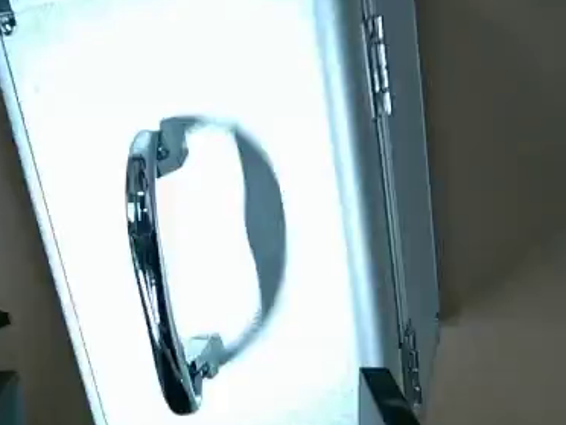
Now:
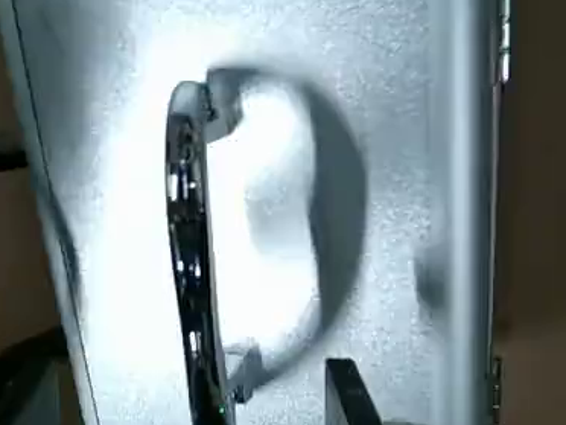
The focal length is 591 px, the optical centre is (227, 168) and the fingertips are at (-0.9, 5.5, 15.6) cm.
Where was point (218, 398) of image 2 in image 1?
[178, 371]
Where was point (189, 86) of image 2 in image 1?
[145, 133]
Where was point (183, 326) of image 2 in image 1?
[147, 321]
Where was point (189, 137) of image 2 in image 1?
[142, 173]
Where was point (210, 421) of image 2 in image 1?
[175, 389]
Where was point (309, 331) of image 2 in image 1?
[256, 318]
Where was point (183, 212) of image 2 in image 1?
[139, 231]
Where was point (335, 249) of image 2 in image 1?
[267, 255]
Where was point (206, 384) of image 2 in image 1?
[168, 363]
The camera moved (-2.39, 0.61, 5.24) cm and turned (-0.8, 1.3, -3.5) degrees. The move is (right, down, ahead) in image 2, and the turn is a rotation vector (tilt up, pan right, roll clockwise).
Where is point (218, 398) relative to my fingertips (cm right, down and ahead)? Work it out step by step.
Same point in image 1: (178, 371)
Lens distortion: small
With the camera's turn undone = (178, 371) rotated by (0.8, -1.3, 3.5) degrees = (153, 359)
Disparity in x = 153 - 218 = -65 px
Pixels from centre = 153 - 227 = -74 px
Depth = (focal length * move right - pixels from centre * move ahead) / disparity = (591 * (-2.39) - (-74) * 5.24) / (-65) = (-1412.49 - (-387.76)) / (-65) = -1024.73 / (-65) = 15.8 cm
Right of the camera = (x - centre x) * depth / focal length = (218 - 227) * 15.8 / 591 = -0.2 cm
Down from the camera = (y - centre y) * depth / focal length = (398 - 168) * 15.8 / 591 = 6.1 cm
From the fingertips = (right, down, depth) - fingertips = (-0.2, 6.1, 15.8) - (-0.9, 5.5, 15.6) = (0.7, 0.6, 0.2) cm
If I closed now, would that point be between the fingertips? yes
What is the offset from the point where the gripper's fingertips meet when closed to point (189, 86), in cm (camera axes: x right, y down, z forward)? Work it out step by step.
Same point in image 1: (145, 133)
Lens distortion: small
With the camera's turn undone = (145, 133) rotated by (0.8, -1.3, 3.5) degrees = (134, 119)
Disparity in x = 134 - 189 = -55 px
Pixels from centre = 134 - 227 = -93 px
Depth = (focal length * move right - pixels from centre * move ahead) / disparity = (591 * (-2.39) - (-93) * 5.24) / (-55) = (-1412.49 - (-487.32)) / (-55) = -925.17 / (-55) = 16.8 cm
Right of the camera = (x - centre x) * depth / focal length = (189 - 227) * 16.8 / 591 = -1.1 cm
Down from the camera = (y - centre y) * depth / focal length = (86 - 168) * 16.8 / 591 = -2.3 cm
From the fingertips = (right, down, depth) - fingertips = (-1.1, -2.3, 16.8) - (-0.9, 5.5, 15.6) = (-0.2, -7.8, 1.2) cm
If I closed now, would that point be between the fingertips? no
